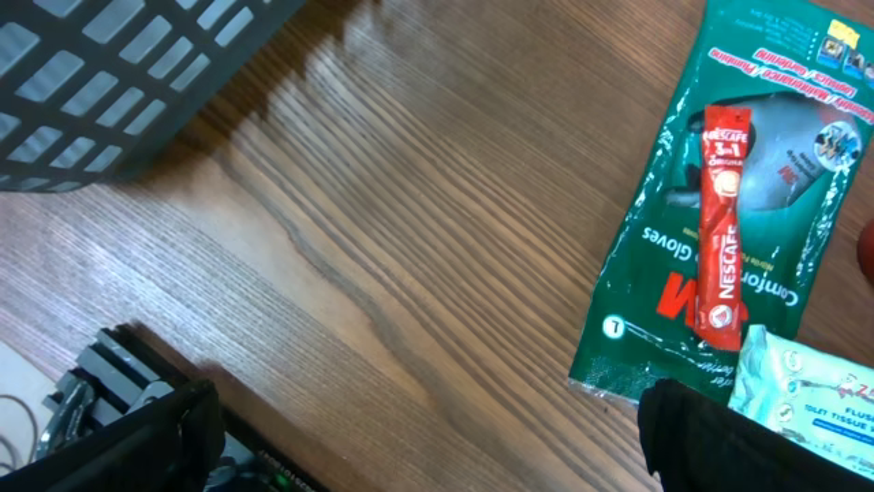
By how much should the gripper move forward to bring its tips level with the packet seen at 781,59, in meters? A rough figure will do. about 0.24 m
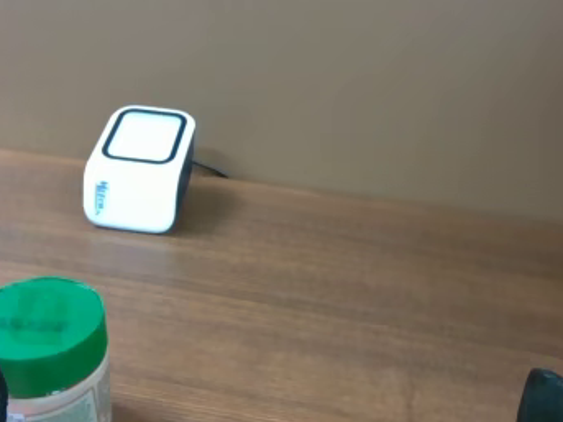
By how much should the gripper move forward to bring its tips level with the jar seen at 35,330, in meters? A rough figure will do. about 0.13 m
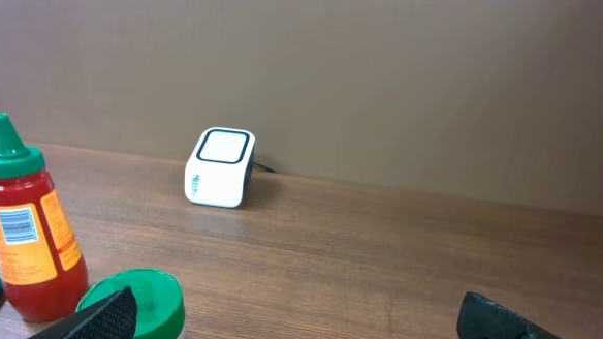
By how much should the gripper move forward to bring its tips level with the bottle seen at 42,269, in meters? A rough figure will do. about 0.15 m
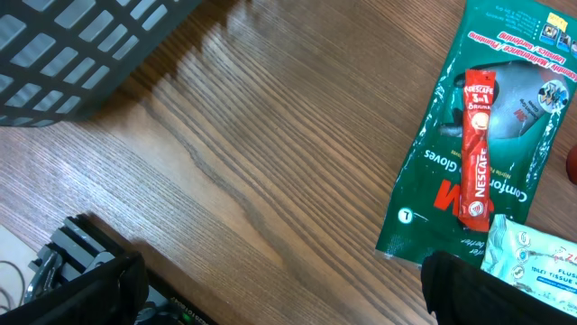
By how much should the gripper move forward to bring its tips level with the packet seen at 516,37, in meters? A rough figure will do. about 0.24 m
